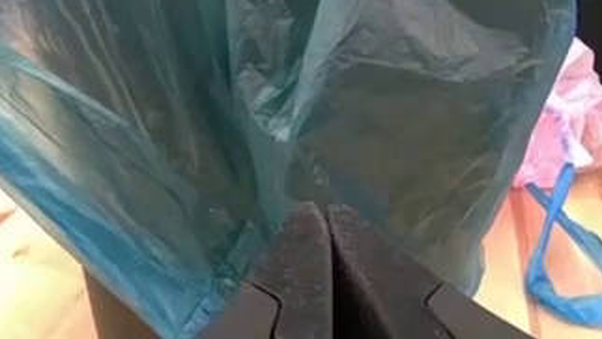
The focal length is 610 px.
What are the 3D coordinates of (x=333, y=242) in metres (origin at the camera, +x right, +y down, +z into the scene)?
(0.005, 0.010, 0.088)

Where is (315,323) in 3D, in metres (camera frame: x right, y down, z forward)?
(0.001, 0.016, 0.065)

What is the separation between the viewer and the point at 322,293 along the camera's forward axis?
72mm

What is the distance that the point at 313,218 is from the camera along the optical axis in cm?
9.6

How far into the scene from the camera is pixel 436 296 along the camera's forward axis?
0.071 meters

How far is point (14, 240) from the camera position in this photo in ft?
1.324

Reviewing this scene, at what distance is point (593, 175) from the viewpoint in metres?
0.597

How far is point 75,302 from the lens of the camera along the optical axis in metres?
0.362

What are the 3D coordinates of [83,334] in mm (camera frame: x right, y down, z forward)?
(-123, 93, 343)

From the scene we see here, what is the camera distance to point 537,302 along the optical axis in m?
0.421

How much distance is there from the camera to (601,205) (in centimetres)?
54.7

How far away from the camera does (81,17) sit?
165mm

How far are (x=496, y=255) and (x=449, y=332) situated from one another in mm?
421

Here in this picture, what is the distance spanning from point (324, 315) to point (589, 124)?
1.897 ft
